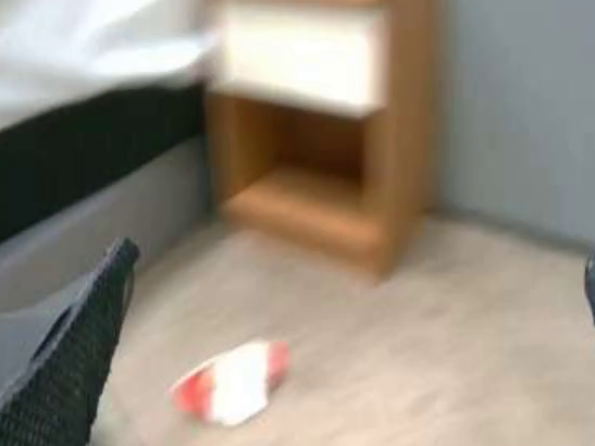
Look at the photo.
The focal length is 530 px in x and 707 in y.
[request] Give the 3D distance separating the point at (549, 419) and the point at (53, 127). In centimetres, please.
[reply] 88.3 cm
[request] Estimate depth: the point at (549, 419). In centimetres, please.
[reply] 78.5 cm
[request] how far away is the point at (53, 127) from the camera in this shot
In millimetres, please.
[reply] 922 mm
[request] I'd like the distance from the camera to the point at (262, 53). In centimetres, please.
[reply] 105.6 cm
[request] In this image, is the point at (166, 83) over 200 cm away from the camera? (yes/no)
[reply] No
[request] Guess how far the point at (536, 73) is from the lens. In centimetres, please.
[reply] 109.7 cm
